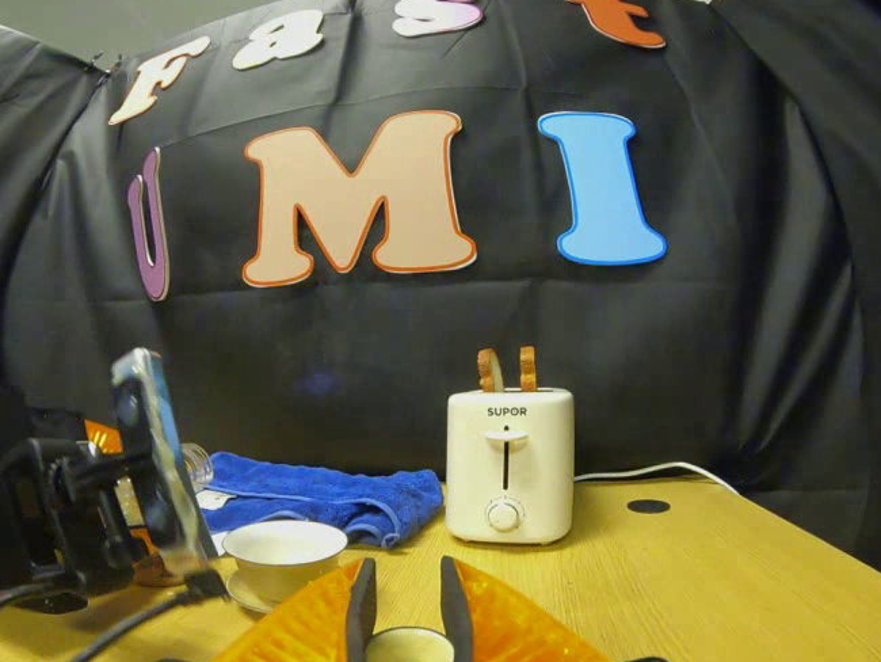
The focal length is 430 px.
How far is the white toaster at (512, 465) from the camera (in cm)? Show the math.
Actual size ≈ 12.3 cm
Edges: (446, 465), (572, 465)
Size in pixels = 572 − 446 = 126 px
Distance = focal length × actual size ÷ size in pixels = 430 × 12.3 ÷ 126 = 42.0 cm
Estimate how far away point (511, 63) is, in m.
0.558
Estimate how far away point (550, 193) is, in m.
0.569
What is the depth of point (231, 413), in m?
0.728
